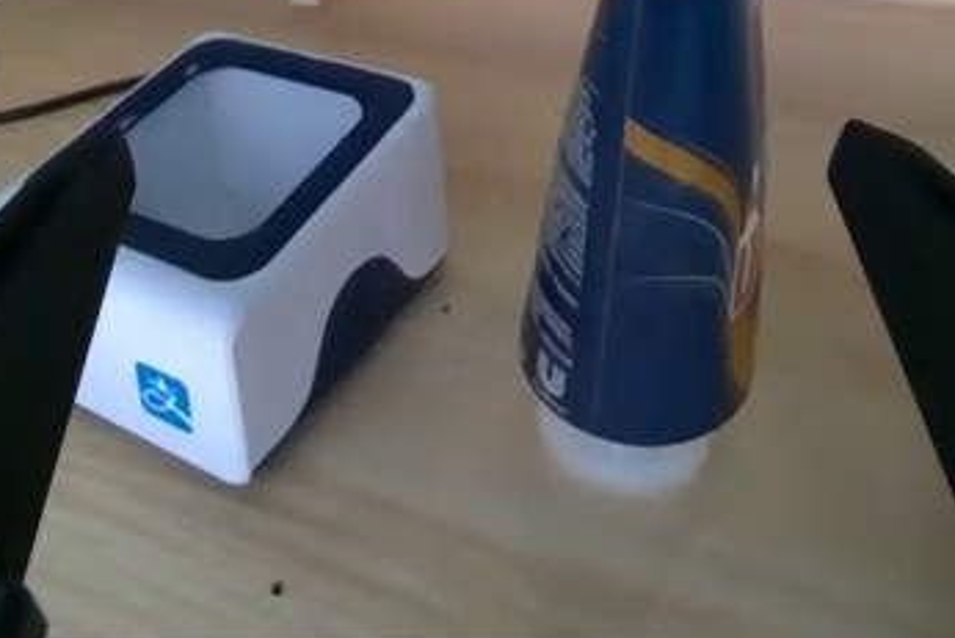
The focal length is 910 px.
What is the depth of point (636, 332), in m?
0.181
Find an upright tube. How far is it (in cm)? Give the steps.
Pixel: (663, 111)
Opposite edges: (574, 85), (764, 102)
Apparent size = √((764 - 574)² + (102 - 85)²) = 191 px
Physical size ≈ 3.2 cm
Depth = focal length · physical size / apparent size = 910 · 3.2 / 191 = 15.2 cm
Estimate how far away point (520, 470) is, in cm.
23.1
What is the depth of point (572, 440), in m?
0.217
